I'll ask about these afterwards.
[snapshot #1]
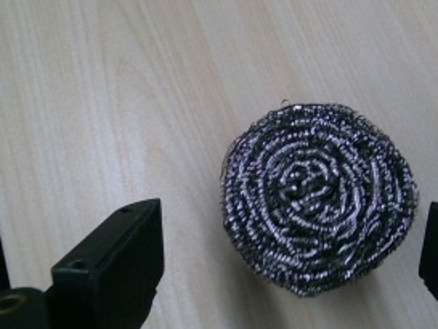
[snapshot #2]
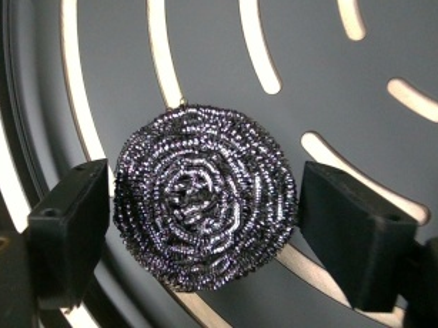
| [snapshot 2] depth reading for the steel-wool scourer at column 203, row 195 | 7.7 cm |
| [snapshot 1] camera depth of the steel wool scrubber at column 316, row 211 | 10.1 cm |
